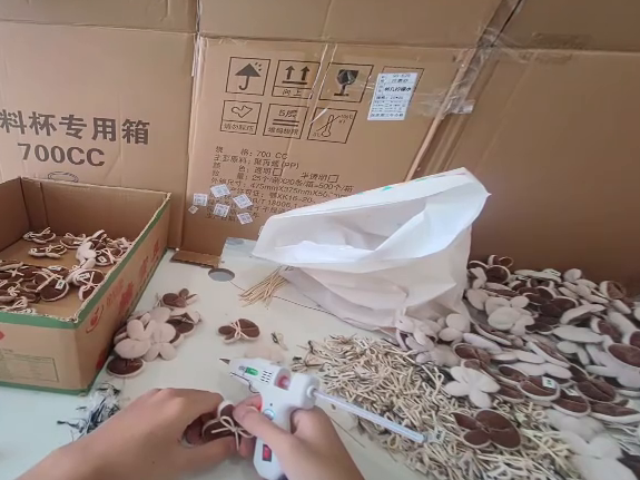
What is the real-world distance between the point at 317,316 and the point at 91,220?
0.489 m

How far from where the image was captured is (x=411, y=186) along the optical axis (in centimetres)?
47.7

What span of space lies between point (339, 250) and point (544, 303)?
1.279ft

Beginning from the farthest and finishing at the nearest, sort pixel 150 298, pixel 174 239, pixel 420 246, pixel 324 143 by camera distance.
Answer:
pixel 174 239
pixel 324 143
pixel 150 298
pixel 420 246

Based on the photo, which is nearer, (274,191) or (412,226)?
(412,226)

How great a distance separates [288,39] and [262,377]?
57.6cm

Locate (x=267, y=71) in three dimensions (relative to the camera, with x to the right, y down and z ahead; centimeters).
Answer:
(-7.5, -33.1, 51.7)

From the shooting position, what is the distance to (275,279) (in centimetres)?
68.2

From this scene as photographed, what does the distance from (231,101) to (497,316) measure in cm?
60.8

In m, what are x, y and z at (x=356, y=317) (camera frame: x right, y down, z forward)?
(0.051, 0.162, 0.616)

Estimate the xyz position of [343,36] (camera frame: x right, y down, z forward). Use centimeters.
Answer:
(3.0, -37.2, 51.0)

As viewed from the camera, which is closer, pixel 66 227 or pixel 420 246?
pixel 420 246

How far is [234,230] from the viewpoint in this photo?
0.690m

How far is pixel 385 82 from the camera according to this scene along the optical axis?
548 millimetres

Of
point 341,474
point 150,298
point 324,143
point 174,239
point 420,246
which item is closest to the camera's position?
point 341,474

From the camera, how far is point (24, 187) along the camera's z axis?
52.8cm

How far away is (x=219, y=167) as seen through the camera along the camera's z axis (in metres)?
0.604

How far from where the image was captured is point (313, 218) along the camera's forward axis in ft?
2.108

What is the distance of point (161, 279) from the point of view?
601mm

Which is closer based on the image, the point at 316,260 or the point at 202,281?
the point at 316,260

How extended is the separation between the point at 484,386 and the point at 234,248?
47.9cm

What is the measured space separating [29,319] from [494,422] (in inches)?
19.99

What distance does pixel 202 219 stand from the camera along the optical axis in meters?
0.667
